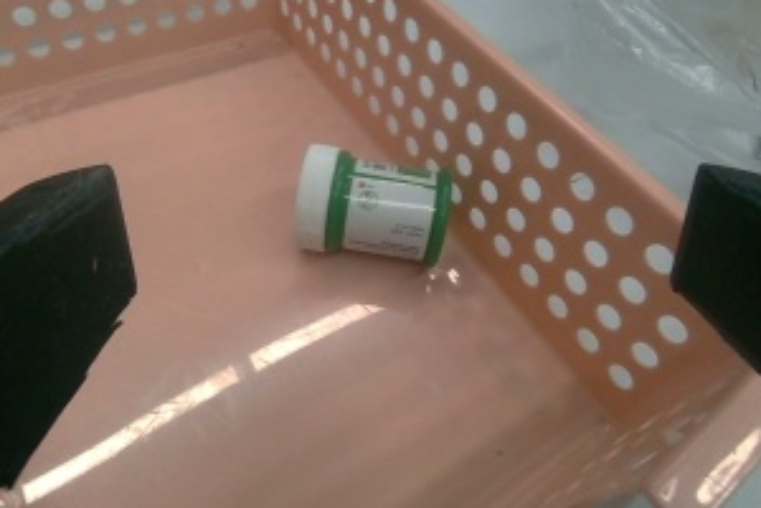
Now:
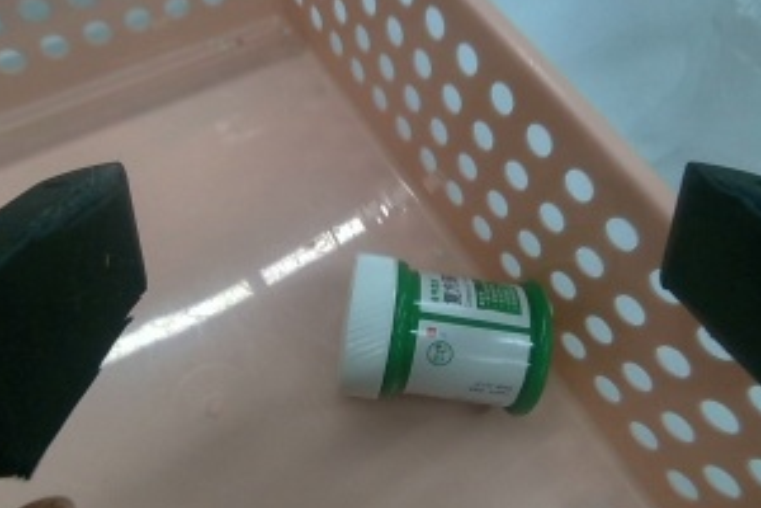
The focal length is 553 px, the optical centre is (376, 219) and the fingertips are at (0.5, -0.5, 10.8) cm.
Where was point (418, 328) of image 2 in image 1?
[351, 192]
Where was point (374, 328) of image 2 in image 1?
[317, 192]
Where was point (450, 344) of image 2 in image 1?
[375, 193]
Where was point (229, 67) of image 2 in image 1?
[232, 59]
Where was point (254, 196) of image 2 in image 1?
[243, 140]
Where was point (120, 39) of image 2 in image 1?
[151, 33]
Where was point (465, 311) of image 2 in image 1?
[388, 174]
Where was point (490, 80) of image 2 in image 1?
[427, 39]
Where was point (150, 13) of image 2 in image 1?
[175, 16]
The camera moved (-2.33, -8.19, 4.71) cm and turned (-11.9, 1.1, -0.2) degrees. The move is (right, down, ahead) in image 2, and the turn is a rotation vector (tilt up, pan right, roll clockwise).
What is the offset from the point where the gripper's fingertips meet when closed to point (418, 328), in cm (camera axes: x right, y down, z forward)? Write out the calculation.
In image 1: (351, 192)
Lens distortion: small
With the camera's turn undone = (351, 192) rotated by (11.9, -1.1, 0.2) degrees = (340, 74)
Disparity in y = 74 − 328 = -254 px
Pixels from centre = 74 − 219 = -145 px
Depth = (focal length × move down − pixels from centre × move ahead) ÷ disparity = (553 × (-8.19) − (-145) × 4.71) ÷ (-254) = (-4529.07 − (-682.95)) ÷ (-254) = -3846.12 ÷ (-254) = 15.1 cm
Right of the camera = (x − centre x) × depth ÷ focal length = (418 − 376) × 15.1 ÷ 553 = 1.1 cm
Down from the camera = (y − centre y) × depth ÷ focal length = (328 − 219) × 15.1 ÷ 553 = 3.0 cm
From the fingertips = (right, down, depth) − fingertips = (1.1, 3.0, 15.1) − (0.5, -0.5, 10.8) = (0.6, 3.5, 4.3) cm
Between the fingers? no
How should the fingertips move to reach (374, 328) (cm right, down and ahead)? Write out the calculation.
In image 1: (317, 192)
Lens distortion: small
With the camera's turn undone = (317, 192) rotated by (11.9, -1.1, 0.2) degrees = (304, 74)
Disparity in y = 74 − 328 = -254 px
Pixels from centre = 74 − 219 = -145 px
Depth = (focal length × move down − pixels from centre × move ahead) ÷ disparity = (553 × (-8.19) − (-145) × 4.71) ÷ (-254) = (-4529.07 − (-682.95)) ÷ (-254) = -3846.12 ÷ (-254) = 15.1 cm
Right of the camera = (x − centre x) × depth ÷ focal length = (374 − 376) × 15.1 ÷ 553 = -0.1 cm
Down from the camera = (y − centre y) × depth ÷ focal length = (328 − 219) × 15.1 ÷ 553 = 3.0 cm
From the fingertips = (right, down, depth) − fingertips = (-0.1, 3.0, 15.1) − (0.5, -0.5, 10.8) = (-0.6, 3.5, 4.3) cm
Between the fingers? no
